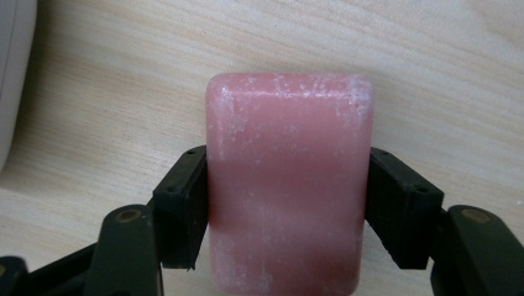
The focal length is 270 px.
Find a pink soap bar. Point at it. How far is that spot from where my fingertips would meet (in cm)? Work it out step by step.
Where the fingertips would meet: at (282, 163), depth ~ 11.2 cm
Pink soap bar: at (289, 120), depth ~ 7.4 cm
Ahead = object depth - fingertip depth = 7.4 - 11.2 = -3.8 cm
Right of the fingertips ~ -0.1 cm
Down from the fingertips ~ -1.4 cm
Straight-line distance = sqrt(ahead**2 + right**2 + down**2) = sqrt((-3.8)**2 + (-0.1)**2 + (-1.4)**2) = 4.1 cm
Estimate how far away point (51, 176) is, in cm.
12.1
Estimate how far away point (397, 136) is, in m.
0.107
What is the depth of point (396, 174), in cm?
7.4
